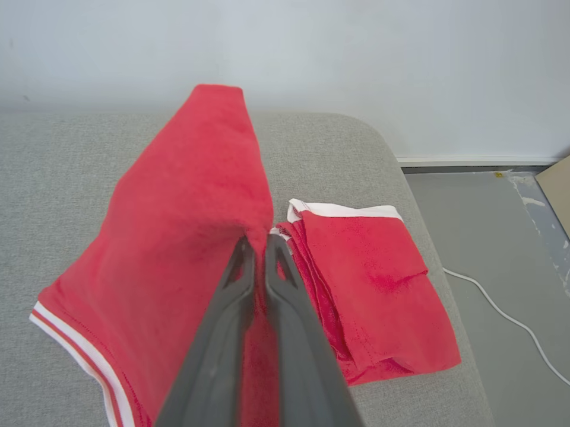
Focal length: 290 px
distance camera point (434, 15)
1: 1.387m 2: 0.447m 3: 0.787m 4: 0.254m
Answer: 2: 0.447m
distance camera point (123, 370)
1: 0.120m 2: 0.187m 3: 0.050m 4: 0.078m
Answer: 2: 0.187m
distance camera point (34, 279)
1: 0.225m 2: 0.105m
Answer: 1: 0.225m
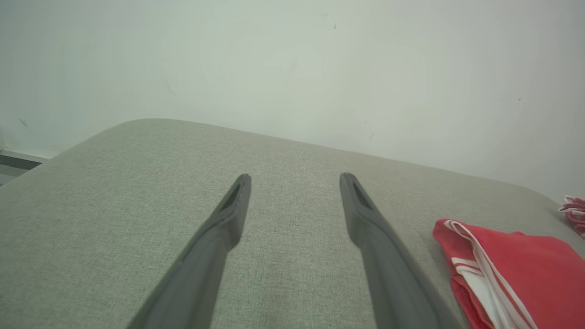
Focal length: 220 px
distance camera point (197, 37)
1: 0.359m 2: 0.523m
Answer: 2: 0.523m
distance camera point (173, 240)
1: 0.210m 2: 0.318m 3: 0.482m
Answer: 1: 0.210m
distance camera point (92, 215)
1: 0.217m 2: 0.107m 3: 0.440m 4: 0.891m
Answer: 1: 0.217m
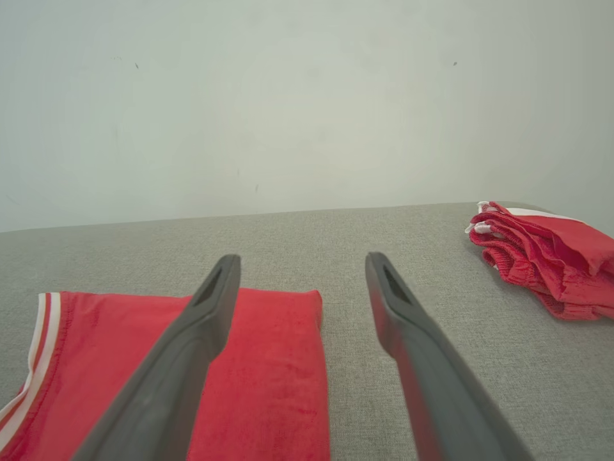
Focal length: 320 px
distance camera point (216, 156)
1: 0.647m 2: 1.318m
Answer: 1: 0.647m
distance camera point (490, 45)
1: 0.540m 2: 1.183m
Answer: 1: 0.540m
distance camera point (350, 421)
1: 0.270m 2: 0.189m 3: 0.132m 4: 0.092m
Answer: 2: 0.189m
